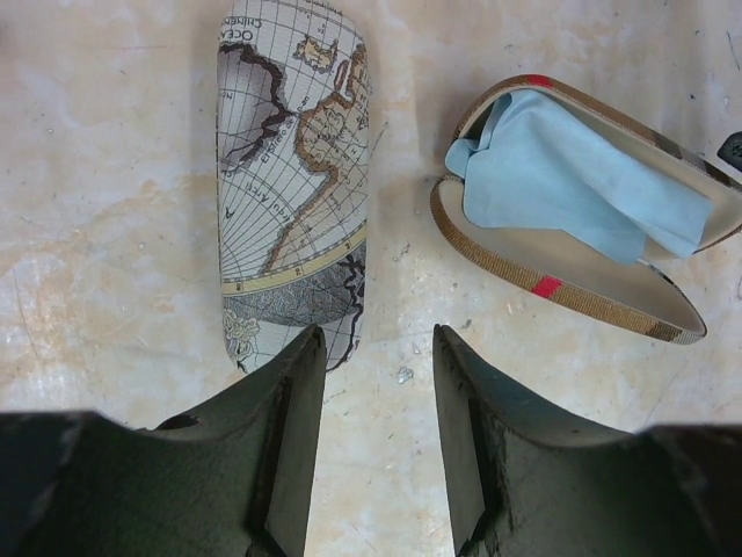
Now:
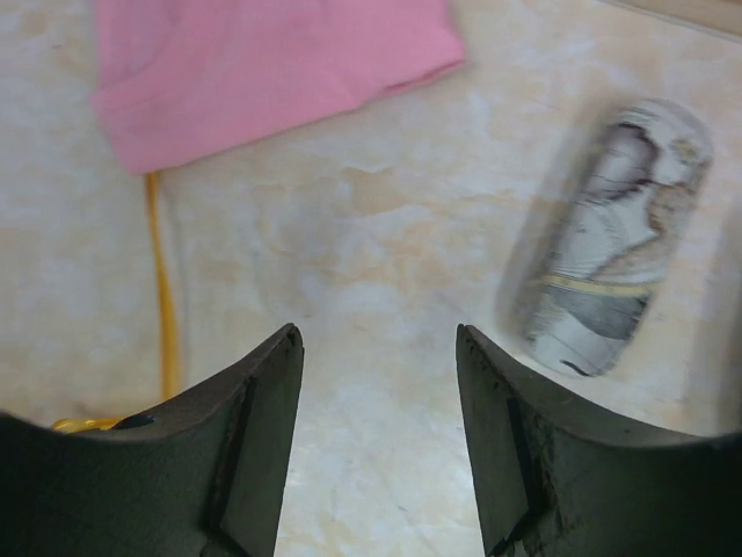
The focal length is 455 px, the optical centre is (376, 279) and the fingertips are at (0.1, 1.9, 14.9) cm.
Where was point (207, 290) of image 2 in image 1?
out of view
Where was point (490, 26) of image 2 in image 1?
out of view
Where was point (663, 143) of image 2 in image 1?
[281, 55]
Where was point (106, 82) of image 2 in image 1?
out of view
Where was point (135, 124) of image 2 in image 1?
out of view
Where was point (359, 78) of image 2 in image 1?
out of view
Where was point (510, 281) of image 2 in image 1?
[212, 292]
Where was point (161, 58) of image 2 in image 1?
out of view
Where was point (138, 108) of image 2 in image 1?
out of view
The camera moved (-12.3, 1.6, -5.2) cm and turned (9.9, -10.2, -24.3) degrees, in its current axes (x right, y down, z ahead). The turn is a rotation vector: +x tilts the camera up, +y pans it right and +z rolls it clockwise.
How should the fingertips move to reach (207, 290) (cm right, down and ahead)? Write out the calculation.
Same point in image 1: out of view, so can't triangulate
Depth by eye ≈ 26.0 cm
Right of the camera = (x − centre x) × depth ÷ focal length = (207 − 376) × 26.0 ÷ 455 = -9.7 cm
Down from the camera = (y − centre y) × depth ÷ focal length = (290 − 279) × 26.0 ÷ 455 = 0.6 cm
Offset = (right, down, depth) − fingertips = (-9.7, 0.6, 26.0) − (0.1, 1.9, 14.9) = (-9.8, -1.3, 11.1) cm
Would the fingertips close on that exact spot? no
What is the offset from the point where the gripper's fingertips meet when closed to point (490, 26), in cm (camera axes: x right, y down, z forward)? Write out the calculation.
Same point in image 1: out of view, so can't triangulate
Depth by eye ≈ 26.5 cm
Right of the camera ≈ 6.7 cm
Down from the camera ≈ -14.9 cm
Offset = (right, down, depth) − fingertips = (6.7, -14.9, 26.5) − (0.1, 1.9, 14.9) = (6.6, -16.8, 11.6) cm
Would the fingertips close on that exact spot? no
